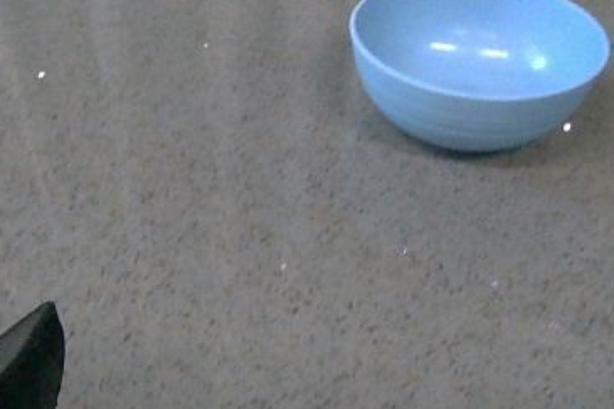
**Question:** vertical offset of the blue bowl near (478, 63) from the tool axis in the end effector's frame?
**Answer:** 7.0 cm down.

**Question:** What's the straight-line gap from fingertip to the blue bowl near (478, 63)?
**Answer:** Roughly 34.1 cm.

